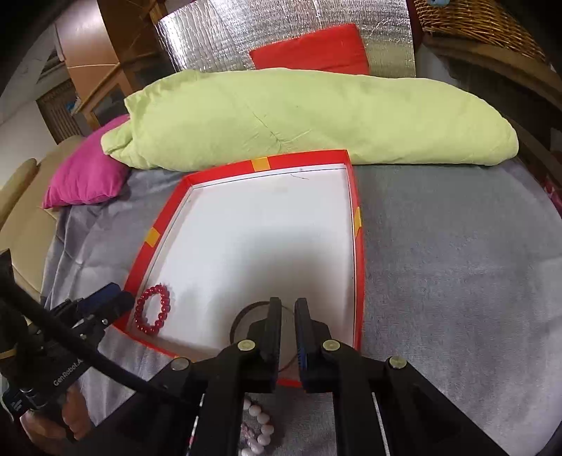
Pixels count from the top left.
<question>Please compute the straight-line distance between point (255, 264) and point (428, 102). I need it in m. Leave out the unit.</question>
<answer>0.320</answer>
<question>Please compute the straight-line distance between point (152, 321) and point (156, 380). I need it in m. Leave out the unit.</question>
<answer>0.189</answer>
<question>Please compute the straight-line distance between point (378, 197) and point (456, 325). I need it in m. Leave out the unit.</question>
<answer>0.168</answer>
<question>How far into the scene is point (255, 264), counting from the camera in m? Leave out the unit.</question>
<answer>0.215</answer>
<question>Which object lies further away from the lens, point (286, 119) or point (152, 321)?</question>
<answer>point (286, 119)</answer>
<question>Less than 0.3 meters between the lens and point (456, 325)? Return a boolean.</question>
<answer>true</answer>
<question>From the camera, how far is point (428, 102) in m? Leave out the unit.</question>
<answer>0.201</answer>
